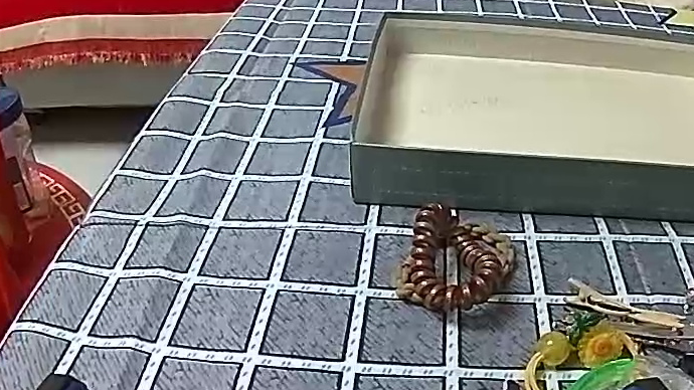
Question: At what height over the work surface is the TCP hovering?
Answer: The tool tip's height over the work surface is 8.4 centimetres.

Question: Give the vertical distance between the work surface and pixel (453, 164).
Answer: Measured up from the work surface, pixel (453, 164) is at 2.7 centimetres.

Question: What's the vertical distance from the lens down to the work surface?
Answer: The lens's height over the work surface is 18.8 centimetres.

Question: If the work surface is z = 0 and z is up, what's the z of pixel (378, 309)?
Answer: Measured up from the work surface, pixel (378, 309) is at 0.0 centimetres.

